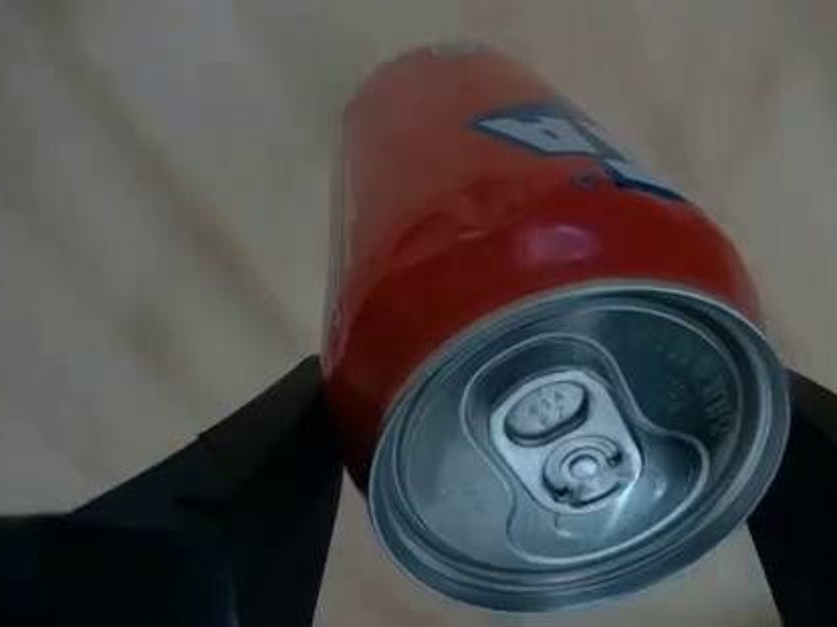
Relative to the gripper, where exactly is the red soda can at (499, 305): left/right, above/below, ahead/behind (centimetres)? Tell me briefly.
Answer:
0.7 cm to the left, 2.9 cm up and 3.6 cm back in the gripper frame.
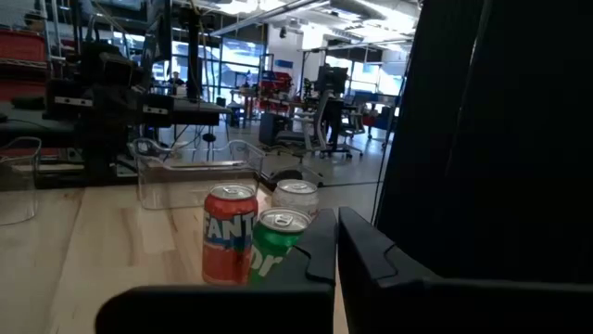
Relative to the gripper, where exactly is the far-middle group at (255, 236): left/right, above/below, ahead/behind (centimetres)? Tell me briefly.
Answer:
5.4 cm to the left, 11.0 cm down and 15.8 cm forward in the gripper frame.
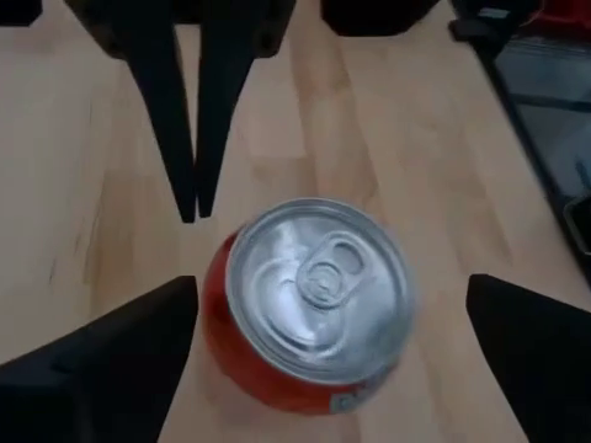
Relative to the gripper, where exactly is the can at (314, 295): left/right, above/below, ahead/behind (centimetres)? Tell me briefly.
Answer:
0.4 cm to the left, 0.2 cm down and 0.3 cm forward in the gripper frame.
